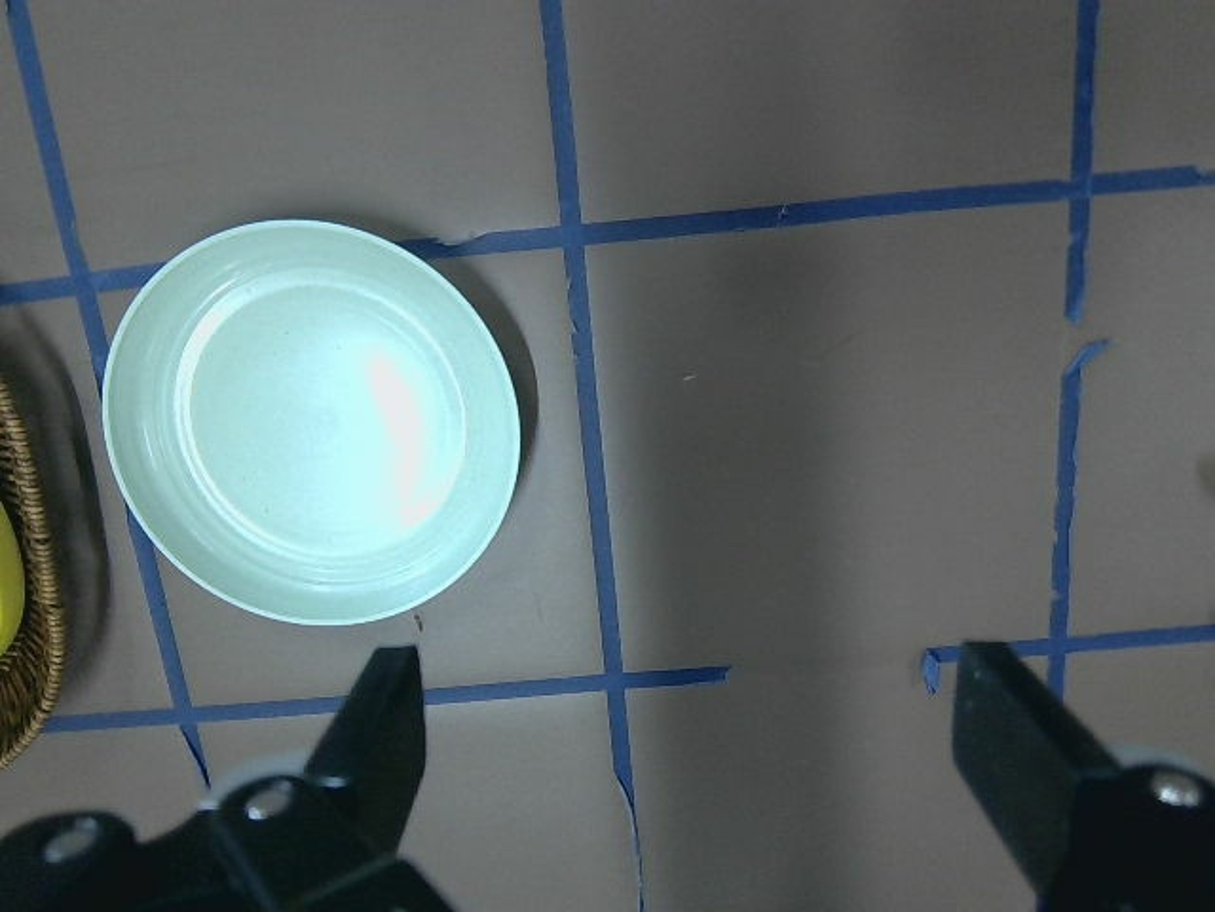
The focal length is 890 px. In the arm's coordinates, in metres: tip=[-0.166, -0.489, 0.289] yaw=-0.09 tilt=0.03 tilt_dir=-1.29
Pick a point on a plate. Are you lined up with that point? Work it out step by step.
Plate: at (310, 409)
Going straight down, the gripper lands at: (652, 394)
Gap right in the image ≈ -0.167 m
Gap up in the image ≈ -0.003 m
Image right, in the arm's axes = (cos(yaw), sin(yaw)) = (cos(-0.09), sin(-0.09)) = (0.996, -0.090)
Image up, in the arm's axes = (-sin(yaw), cos(yaw)) = (0.090, 0.996)
Move = gap right * image right + gap up * image up = -0.167 * (0.996, -0.090) + (-0.003) * (0.090, 0.996) = (-0.167, 0.012) m
Goal = tip + move = (-0.166, -0.489) + (-0.167, 0.012) = (-0.333, -0.477) m
Distance to move = sqrt((-0.167)^2 + 0.012^2) = 0.167 m
Lined up (within 0.02 m)? 0.167 >= 0.02, so no
